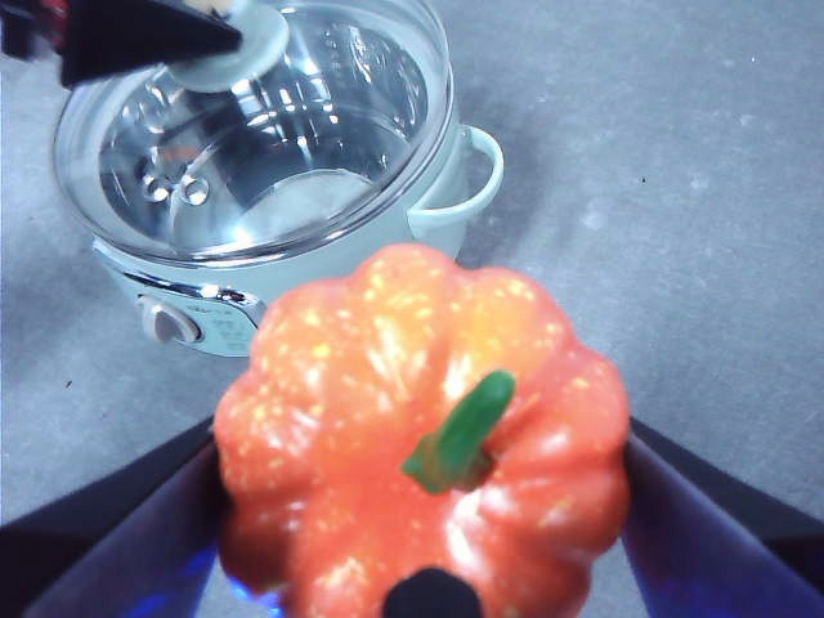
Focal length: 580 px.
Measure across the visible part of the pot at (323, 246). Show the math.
Actual size ≈ 23.2 cm
Opposite edges: (93, 244), (452, 74)
Size in the image = sqrt((452 - 93)^2 + (244 - 74)^2) = 397 px
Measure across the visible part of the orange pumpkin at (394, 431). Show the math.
Actual size ≈ 6.6 cm
Opposite edges: (215, 431), (627, 431)
Size in the image = 627 - 215 = 412 px
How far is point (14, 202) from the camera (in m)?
0.526
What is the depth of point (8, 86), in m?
0.615
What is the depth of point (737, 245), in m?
0.430
